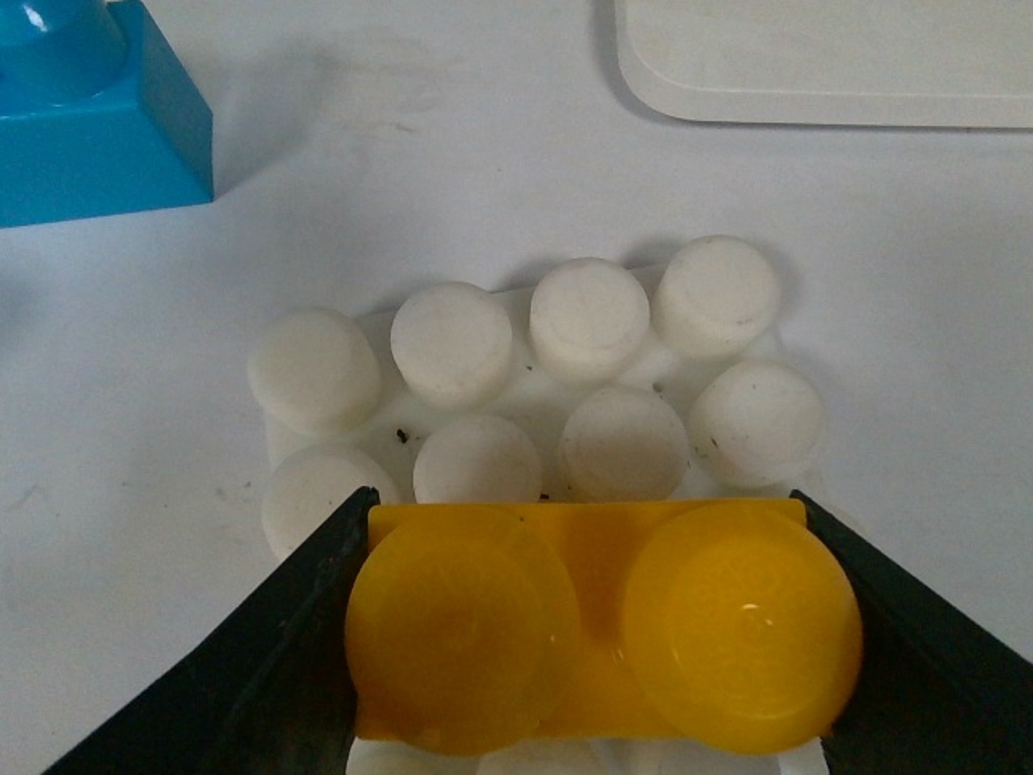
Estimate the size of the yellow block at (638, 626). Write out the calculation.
True size ~ 5.7 cm
Opposite edges: (346, 629), (859, 624)
Size in pixels = sqrt((859 - 346)**2 + (629 - 624)**2) = 513 px
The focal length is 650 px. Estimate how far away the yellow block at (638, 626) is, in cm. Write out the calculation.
Distance from the camera = focal length * true size / size in pixels = 650 * 5.7 / 513 = 7.2 cm
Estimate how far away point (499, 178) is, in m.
0.178
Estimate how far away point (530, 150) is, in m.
0.181
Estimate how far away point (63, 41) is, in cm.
12.7
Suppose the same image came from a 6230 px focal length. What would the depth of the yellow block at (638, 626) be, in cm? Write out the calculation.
Distance from the camera = focal length * true size / size in pixels = 6230 * 5.7 / 513 = 69.2 cm
